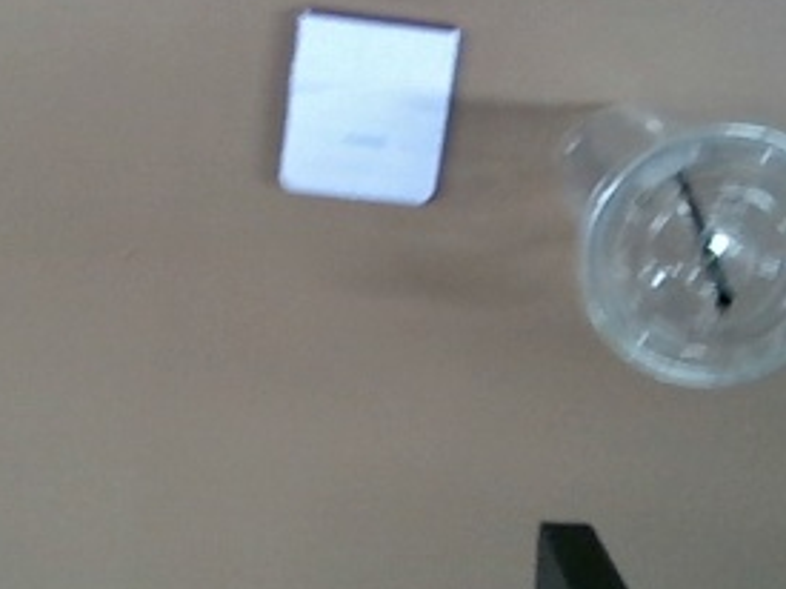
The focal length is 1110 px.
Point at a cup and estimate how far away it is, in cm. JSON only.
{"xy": [718, 227], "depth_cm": 40.2}
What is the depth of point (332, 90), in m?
0.520
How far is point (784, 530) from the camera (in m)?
0.584
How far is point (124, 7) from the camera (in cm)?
52.5
